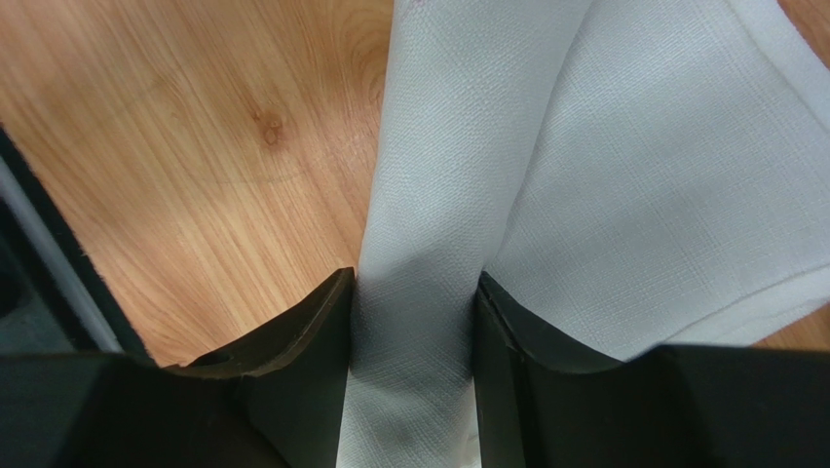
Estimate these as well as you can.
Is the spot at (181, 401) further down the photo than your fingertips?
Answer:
Yes.
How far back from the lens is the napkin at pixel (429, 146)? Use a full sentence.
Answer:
The picture puts the napkin at pixel (429, 146) at a depth of 12.0 centimeters.
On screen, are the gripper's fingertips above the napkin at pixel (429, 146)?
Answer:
No.
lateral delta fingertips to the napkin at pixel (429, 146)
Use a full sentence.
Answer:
The lateral offset of the napkin at pixel (429, 146) from the gripper fingertips is 0.6 centimeters right.
